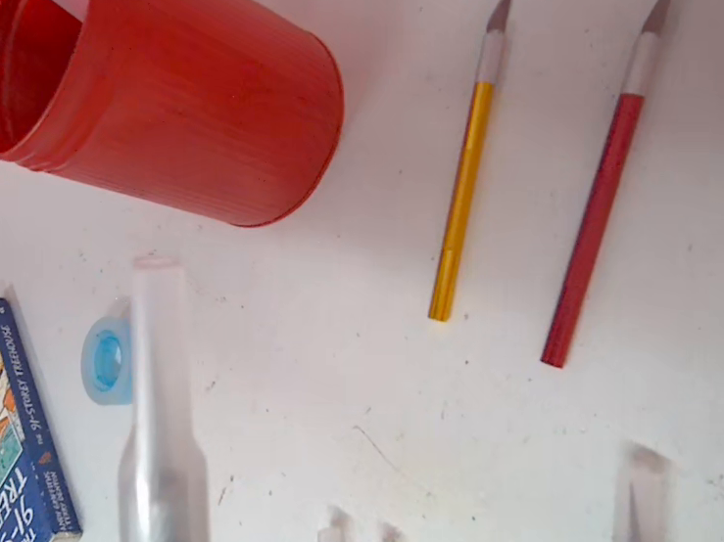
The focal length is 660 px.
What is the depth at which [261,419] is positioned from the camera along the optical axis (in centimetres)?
34.1

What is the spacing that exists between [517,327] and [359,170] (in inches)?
3.94

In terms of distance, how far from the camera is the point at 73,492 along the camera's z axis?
41.4cm

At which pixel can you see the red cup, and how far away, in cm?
[165,80], 24.1 cm

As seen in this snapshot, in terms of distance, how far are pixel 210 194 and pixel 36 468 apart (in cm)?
23.8

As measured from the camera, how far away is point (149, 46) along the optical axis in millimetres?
230

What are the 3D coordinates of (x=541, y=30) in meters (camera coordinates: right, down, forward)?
(0.068, -0.092, 0.294)

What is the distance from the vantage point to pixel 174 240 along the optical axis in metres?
0.39

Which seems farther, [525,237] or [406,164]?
[406,164]

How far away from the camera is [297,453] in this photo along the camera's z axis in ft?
1.07

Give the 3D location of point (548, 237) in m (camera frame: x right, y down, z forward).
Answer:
(0.067, -0.013, 0.282)

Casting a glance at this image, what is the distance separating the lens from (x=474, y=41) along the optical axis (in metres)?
0.31

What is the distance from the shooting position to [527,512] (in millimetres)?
273

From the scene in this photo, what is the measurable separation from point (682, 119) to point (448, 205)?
0.09m

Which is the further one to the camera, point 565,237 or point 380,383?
point 380,383

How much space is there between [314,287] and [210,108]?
0.350 ft

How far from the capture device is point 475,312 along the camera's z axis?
0.29 metres

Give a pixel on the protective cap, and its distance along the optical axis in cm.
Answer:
(160, 445), 9.4 cm

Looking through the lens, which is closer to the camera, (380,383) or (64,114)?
(64,114)
